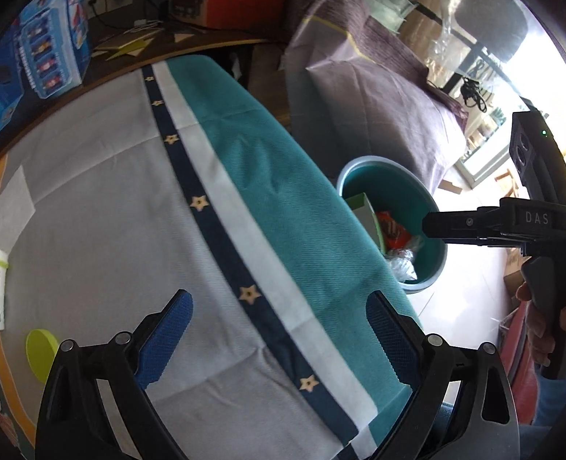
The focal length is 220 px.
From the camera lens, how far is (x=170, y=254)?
0.166 metres

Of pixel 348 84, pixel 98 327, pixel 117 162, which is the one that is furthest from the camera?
pixel 348 84

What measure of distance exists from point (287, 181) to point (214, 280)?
118 millimetres

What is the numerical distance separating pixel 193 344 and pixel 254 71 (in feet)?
1.794

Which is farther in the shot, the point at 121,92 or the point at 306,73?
the point at 306,73

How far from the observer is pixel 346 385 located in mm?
153

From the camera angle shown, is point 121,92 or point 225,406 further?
point 121,92

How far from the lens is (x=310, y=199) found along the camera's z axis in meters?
0.219

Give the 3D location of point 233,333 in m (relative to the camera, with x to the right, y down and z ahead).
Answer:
(-0.037, 0.078, 0.153)

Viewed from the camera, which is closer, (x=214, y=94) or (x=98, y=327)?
(x=98, y=327)

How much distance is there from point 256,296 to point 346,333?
0.280 ft

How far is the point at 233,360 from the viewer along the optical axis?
0.145 m

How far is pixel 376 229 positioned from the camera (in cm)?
30.7

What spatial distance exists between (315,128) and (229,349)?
18.80 inches

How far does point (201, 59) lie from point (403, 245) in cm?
50.7

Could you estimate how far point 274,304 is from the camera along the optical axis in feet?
0.557

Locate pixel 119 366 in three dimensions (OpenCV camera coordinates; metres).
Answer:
(-0.053, 0.045, 0.048)

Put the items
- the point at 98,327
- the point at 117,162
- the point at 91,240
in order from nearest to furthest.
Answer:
the point at 98,327 → the point at 91,240 → the point at 117,162

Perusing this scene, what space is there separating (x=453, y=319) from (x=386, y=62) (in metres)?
1.072

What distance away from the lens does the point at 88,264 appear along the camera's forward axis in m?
0.141

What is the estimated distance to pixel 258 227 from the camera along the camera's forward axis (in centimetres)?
19.4

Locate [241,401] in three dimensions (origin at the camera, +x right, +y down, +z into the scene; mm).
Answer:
(-31, 131, 132)

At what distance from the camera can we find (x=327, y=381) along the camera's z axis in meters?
0.153
